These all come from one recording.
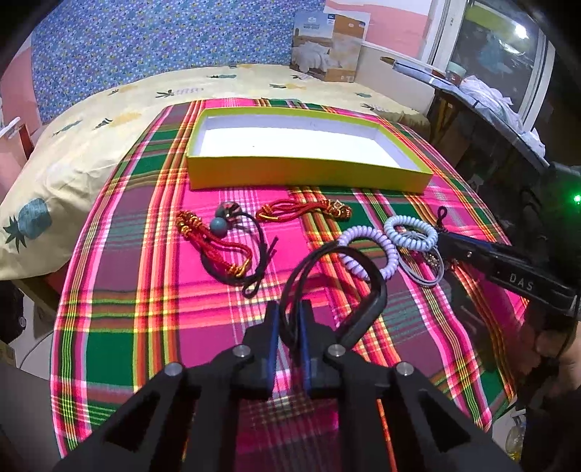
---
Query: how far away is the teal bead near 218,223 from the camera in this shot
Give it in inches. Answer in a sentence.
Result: The teal bead near 218,223 has a depth from the camera of 6.0 inches.
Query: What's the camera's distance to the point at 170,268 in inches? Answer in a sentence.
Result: Looking through the camera, the point at 170,268 is about 5.3 inches away.
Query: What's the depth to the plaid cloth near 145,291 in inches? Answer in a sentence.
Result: Seen from the camera, the plaid cloth near 145,291 lies at a depth of 4.8 inches.
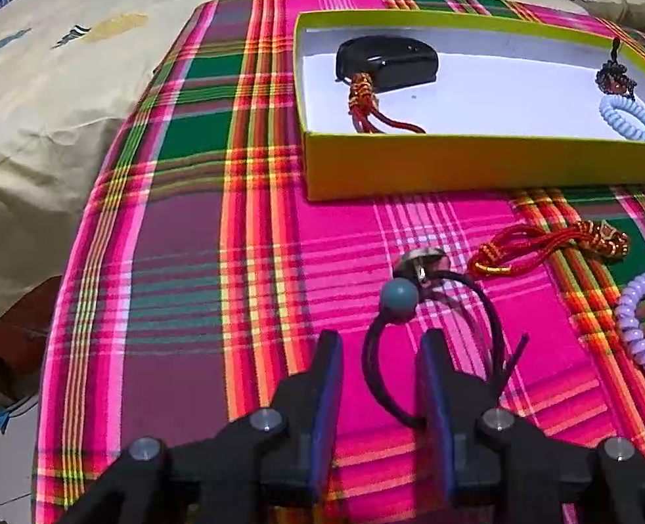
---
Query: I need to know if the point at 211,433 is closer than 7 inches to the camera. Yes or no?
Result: Yes
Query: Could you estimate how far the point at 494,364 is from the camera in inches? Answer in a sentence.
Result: Along the camera's viewing axis, the point at 494,364 is 4.9 inches out.
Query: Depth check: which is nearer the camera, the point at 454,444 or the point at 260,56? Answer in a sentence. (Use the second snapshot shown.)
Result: Of the point at 454,444 and the point at 260,56, the shallower in depth is the point at 454,444.
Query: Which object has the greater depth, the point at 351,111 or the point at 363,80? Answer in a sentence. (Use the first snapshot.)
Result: Of the point at 351,111 and the point at 363,80, the one with the larger depth is the point at 363,80.
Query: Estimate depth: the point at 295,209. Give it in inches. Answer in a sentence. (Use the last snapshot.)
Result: The point at 295,209 appears at a camera distance of 6.5 inches.
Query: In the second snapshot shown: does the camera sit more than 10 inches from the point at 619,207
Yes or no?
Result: No
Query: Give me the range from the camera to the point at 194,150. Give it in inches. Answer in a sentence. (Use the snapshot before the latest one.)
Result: Seen from the camera, the point at 194,150 lies at a depth of 7.6 inches.
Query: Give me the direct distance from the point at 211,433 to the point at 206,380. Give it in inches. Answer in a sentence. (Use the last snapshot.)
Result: Between the point at 211,433 and the point at 206,380, the distance is 0.7 inches.
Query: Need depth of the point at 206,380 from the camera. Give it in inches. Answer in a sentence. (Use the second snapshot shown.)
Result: Along the camera's viewing axis, the point at 206,380 is 4.9 inches out.
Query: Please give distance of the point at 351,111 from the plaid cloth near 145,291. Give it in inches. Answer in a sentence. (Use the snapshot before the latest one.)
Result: The point at 351,111 and the plaid cloth near 145,291 are 20.8 inches apart.
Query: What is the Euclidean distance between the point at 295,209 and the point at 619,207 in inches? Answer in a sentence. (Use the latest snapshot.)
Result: The direct distance between the point at 295,209 and the point at 619,207 works out to 6.4 inches.
